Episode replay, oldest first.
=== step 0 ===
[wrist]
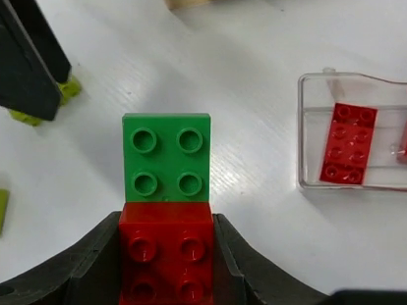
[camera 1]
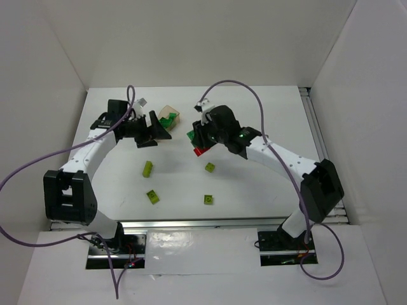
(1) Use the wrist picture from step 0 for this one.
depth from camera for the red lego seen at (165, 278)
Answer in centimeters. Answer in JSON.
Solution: {"result_cm": 12.9}
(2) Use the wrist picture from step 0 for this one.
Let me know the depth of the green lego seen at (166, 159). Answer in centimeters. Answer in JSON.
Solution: {"result_cm": 13.9}
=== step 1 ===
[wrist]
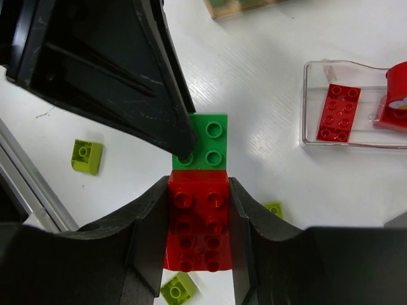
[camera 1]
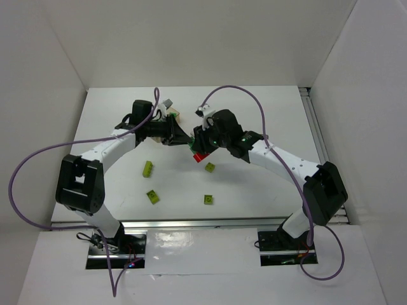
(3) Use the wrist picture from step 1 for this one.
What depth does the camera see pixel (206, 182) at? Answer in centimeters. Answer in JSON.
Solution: {"result_cm": 12.7}
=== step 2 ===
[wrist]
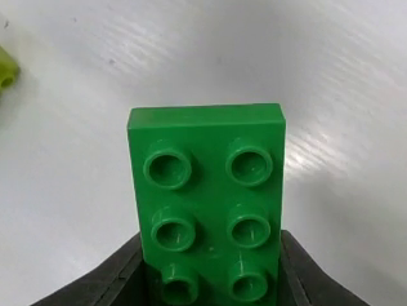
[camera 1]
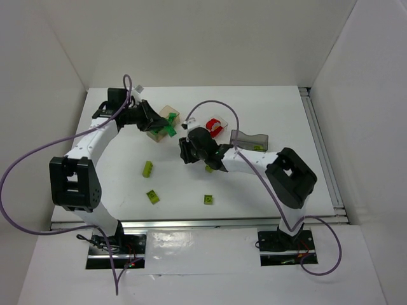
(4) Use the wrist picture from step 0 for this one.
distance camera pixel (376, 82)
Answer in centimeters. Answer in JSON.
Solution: {"result_cm": 32.7}
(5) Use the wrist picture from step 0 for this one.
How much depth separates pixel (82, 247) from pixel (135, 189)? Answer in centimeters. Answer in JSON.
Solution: {"result_cm": 3.5}
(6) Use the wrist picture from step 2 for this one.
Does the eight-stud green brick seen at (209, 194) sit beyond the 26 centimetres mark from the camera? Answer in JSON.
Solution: {"result": false}
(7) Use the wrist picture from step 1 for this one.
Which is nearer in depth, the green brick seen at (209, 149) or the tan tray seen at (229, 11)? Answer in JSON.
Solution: {"result": "green brick"}
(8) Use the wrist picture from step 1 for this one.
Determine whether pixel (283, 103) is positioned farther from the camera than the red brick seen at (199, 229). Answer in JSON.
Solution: {"result": true}
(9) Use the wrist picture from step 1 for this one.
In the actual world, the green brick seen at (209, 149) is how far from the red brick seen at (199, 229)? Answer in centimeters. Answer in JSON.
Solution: {"result_cm": 4.4}
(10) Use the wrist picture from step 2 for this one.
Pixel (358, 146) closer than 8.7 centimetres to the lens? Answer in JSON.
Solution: {"result": false}
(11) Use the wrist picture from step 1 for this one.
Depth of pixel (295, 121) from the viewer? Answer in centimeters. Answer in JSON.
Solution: {"result_cm": 29.6}
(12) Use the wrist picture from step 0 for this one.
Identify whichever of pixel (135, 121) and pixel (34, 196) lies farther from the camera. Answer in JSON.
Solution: {"result": "pixel (34, 196)"}
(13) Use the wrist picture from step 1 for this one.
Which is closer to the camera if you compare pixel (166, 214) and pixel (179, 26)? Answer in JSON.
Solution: {"result": "pixel (166, 214)"}
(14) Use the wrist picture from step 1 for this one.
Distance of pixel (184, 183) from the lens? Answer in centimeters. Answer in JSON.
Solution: {"result_cm": 12.7}
